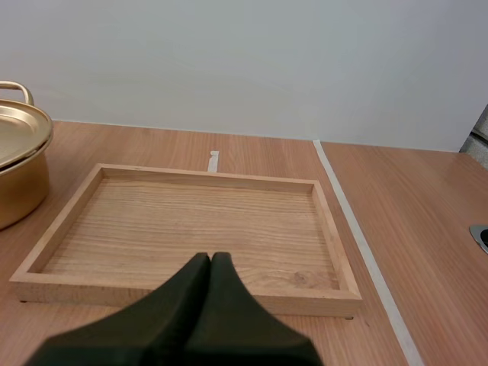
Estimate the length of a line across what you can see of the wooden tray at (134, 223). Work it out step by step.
Real span ~ 26.3 cm
Opposite edges: (46, 231), (342, 247)
Apparent span = sqrt((342 - 46)**2 + (247 - 231)**2) = 296 px
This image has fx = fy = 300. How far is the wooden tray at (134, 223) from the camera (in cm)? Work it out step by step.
Distance from the camera = focal length * real span / apparent span = 300 * 26.3 / 296 = 26.7 cm
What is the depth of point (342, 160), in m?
0.458
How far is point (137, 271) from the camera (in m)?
0.250
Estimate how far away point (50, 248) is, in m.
0.248
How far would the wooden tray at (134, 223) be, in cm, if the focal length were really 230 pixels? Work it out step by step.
Distance from the camera = focal length * real span / apparent span = 230 * 26.3 / 296 = 20.4 cm
